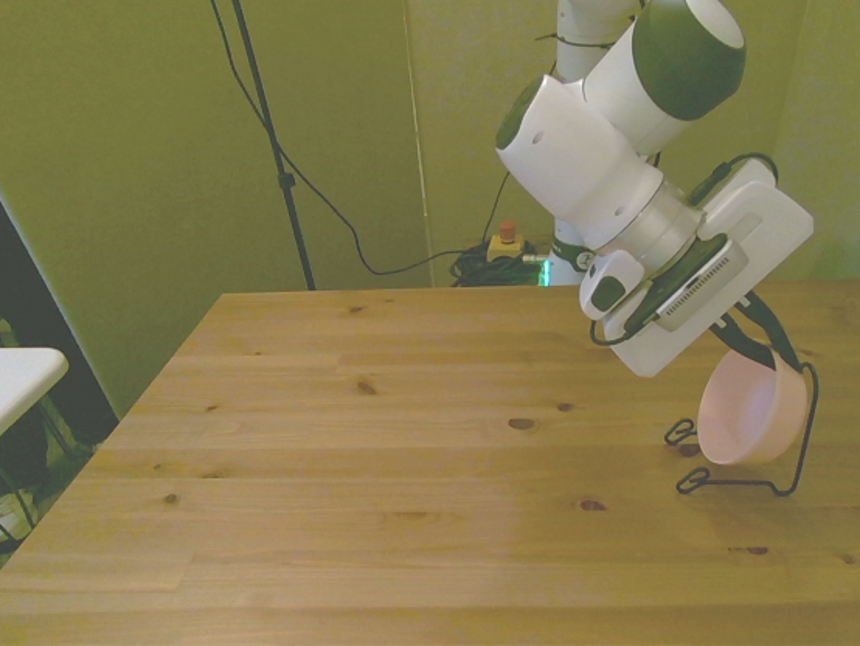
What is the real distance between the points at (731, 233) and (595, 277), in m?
0.118
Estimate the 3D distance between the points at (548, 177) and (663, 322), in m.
0.166
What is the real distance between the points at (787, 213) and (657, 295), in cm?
12.2
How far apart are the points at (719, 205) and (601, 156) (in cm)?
11.0
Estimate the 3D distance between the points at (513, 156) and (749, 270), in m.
0.221
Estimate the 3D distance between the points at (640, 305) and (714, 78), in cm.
18.7
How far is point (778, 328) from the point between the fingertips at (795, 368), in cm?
5.1
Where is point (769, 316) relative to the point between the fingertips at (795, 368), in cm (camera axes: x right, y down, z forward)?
-3.6, -4.8, -2.7
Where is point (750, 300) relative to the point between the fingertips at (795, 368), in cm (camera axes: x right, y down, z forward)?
-5.4, -6.1, -3.0
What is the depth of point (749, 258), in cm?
51.6
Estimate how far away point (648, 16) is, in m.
0.472
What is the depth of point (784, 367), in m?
0.556
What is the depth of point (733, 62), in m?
0.469
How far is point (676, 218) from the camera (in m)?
0.494
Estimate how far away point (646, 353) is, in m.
0.557
